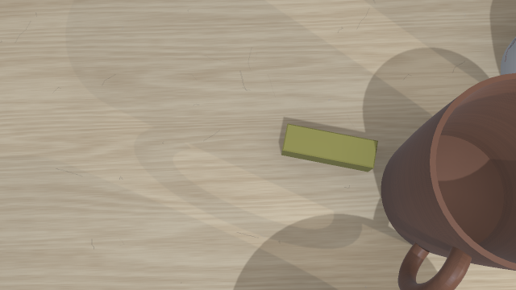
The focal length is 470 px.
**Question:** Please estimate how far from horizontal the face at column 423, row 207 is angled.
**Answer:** approx. 89 deg

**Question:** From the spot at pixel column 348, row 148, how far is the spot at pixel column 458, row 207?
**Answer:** approx. 8.2 centimeters

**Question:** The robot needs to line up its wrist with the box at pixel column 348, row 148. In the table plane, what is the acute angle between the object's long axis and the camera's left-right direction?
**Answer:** approx. 11 deg

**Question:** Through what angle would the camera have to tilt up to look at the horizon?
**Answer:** approx. 79 deg

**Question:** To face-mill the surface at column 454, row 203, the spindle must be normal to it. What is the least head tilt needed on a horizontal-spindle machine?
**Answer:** approx. 90 deg

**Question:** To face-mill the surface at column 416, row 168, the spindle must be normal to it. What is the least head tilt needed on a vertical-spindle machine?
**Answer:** approx. 89 deg

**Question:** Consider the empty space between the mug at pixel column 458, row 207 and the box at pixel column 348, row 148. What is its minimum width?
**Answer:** approx. 0.9 centimeters

